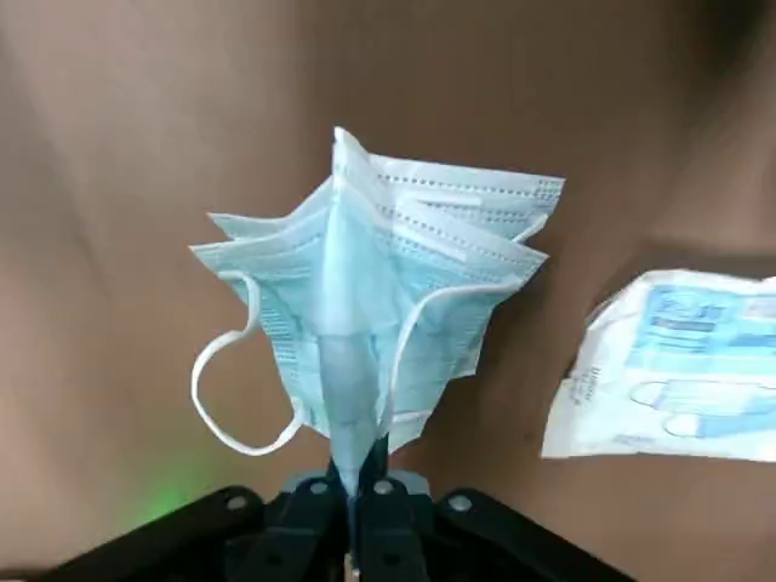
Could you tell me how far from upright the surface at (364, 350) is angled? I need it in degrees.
20

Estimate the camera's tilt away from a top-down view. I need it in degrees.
33

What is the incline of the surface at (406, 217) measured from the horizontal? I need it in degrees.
44

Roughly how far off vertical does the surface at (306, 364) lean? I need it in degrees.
64

